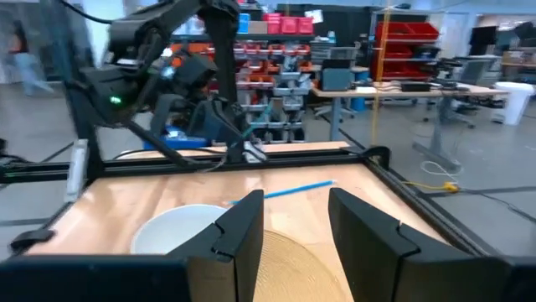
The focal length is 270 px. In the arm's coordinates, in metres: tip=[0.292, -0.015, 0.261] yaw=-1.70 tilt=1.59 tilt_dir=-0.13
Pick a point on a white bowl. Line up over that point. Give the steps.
White bowl: at (177, 225)
Spot straight below the gripper: below the image
Error right in the image ≈ -0.164 m
Error up in the image ≈ 0.277 m
Image right, in the arm's axes = (cos(yaw), sin(yaw)) = (cos(-1.70), sin(-1.70)) = (-0.129, -0.992)
Image up, in the arm's axes = (-sin(yaw), cos(yaw)) = (0.992, -0.129)
Move = error right × image right + error up × image up = -0.164 × (-0.129, -0.992) + 0.277 × (0.992, -0.129) = (0.296, 0.127) m
New position = tip + move = (0.292, -0.015) + (0.296, 0.127) = (0.588, 0.112) m
Distance to move = √(0.296² + 0.127²) = 0.322 m
Lined up before the move (within 0.02 m)? 0.322 ≥ 0.02, so no
